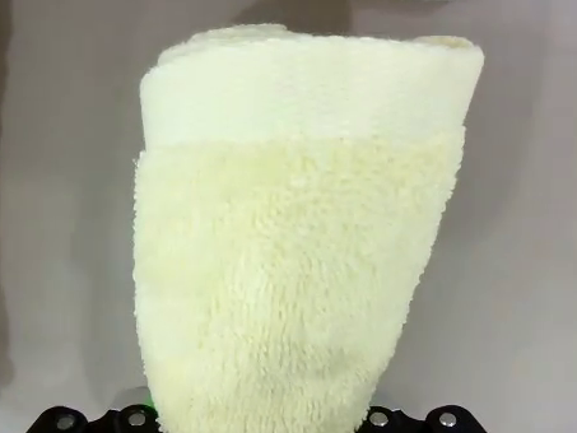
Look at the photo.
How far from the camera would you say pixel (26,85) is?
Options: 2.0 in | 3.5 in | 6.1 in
6.1 in

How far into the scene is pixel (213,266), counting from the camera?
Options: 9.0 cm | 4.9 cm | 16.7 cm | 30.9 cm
9.0 cm

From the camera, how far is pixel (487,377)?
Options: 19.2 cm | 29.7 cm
19.2 cm

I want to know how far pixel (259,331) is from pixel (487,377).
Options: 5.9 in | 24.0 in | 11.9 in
5.9 in

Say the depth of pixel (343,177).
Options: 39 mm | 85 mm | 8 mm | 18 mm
85 mm

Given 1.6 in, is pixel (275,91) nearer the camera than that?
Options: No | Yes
No

